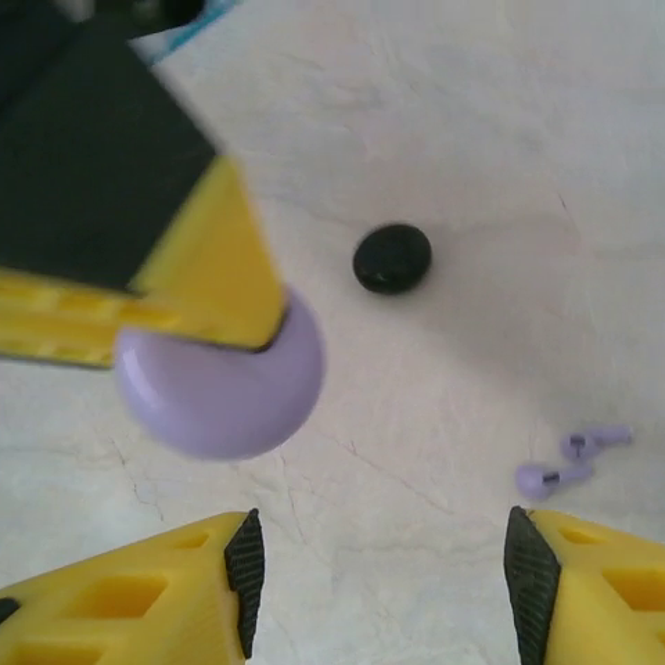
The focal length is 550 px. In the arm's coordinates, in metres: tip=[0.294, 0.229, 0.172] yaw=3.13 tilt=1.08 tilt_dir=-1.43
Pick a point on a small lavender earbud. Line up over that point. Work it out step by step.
Small lavender earbud: pixel (539, 481)
Going straight down, the gripper lands at: (491, 636)
Gap right in the picture ~ 0.029 m
Gap up in the picture ~ 0.057 m
Picture right, in the arm's axes = (cos(yaw), sin(yaw)) = (cos(3.13), sin(3.13)) = (-1.000, 0.012)
Picture up, in the arm's axes = (-sin(yaw), cos(yaw)) = (-0.012, -1.000)
Move = gap right * picture right + gap up * picture up = 0.029 * (-1.000, 0.012) + 0.057 * (-0.012, -1.000) = (-0.030, -0.057) m
Target = tip + move = (0.294, 0.229) + (-0.030, -0.057) = (0.264, 0.172) m
Distance to move = sqrt((-0.030)**2 + (-0.057)**2) = 0.064 m
Already lined up (within 0.02 m)? 0.064 >= 0.02, so no
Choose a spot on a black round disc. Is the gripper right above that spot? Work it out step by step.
Black round disc: pixel (391, 259)
Going straight down, the gripper lands at: (491, 636)
Gap right in the picture ~ -0.032 m
Gap up in the picture ~ 0.197 m
Picture right, in the arm's axes = (cos(yaw), sin(yaw)) = (cos(3.13), sin(3.13)) = (-1.000, 0.012)
Picture up, in the arm's axes = (-sin(yaw), cos(yaw)) = (-0.012, -1.000)
Move = gap right * picture right + gap up * picture up = -0.032 * (-1.000, 0.012) + 0.197 * (-0.012, -1.000) = (0.030, -0.197) m
Target = tip + move = (0.294, 0.229) + (0.030, -0.197) = (0.324, 0.032) m
Distance to move = sqrt(0.030**2 + (-0.197)**2) = 0.199 m
Lined up (within 0.02 m)? 0.199 >= 0.02, so no
